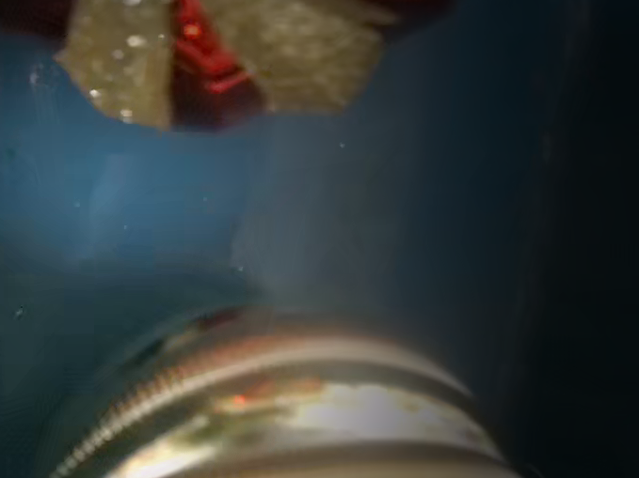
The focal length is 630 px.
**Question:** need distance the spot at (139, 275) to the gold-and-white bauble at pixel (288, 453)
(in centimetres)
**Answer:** 5.9 centimeters

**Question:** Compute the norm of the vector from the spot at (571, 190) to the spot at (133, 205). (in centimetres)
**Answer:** 10.2 centimeters

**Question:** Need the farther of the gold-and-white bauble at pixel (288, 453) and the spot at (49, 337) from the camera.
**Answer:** the spot at (49, 337)

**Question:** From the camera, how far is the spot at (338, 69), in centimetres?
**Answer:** 6.8 centimeters

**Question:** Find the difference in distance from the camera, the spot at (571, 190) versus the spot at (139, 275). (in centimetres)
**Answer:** 4.0 centimeters

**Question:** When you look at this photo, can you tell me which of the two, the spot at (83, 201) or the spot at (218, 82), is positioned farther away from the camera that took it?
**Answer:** the spot at (83, 201)

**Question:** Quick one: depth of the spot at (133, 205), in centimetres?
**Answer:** 11.4 centimeters

